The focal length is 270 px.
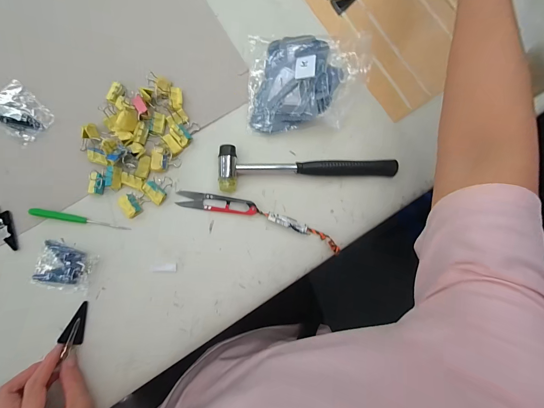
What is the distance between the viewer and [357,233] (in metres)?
0.374

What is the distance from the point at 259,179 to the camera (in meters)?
0.363

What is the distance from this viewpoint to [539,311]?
0.623 ft

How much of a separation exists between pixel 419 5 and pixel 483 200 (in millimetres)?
346

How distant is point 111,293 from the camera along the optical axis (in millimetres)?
333

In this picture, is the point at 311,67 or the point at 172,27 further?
the point at 172,27

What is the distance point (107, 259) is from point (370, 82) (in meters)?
0.433

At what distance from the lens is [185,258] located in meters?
0.346

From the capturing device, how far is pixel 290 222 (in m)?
0.357

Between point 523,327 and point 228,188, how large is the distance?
0.290 metres

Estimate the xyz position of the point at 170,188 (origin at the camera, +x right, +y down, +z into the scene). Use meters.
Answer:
(-0.135, -0.021, 0.350)

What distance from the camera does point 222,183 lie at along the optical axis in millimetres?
340

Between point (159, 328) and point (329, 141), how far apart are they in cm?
33.4

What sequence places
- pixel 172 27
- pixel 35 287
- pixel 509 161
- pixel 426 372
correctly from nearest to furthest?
1. pixel 426 372
2. pixel 509 161
3. pixel 35 287
4. pixel 172 27

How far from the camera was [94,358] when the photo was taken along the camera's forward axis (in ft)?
1.052

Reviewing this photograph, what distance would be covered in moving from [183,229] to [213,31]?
28.1 centimetres

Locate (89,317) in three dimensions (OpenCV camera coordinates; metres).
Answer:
(-0.229, 0.143, 0.325)

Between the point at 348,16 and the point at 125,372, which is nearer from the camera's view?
the point at 125,372

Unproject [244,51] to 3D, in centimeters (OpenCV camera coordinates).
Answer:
(-3.9, -21.3, 37.1)

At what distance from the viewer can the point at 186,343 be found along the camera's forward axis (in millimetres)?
338

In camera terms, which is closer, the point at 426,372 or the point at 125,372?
the point at 426,372

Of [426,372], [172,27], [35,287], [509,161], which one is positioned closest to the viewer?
[426,372]

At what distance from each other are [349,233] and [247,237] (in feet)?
0.460
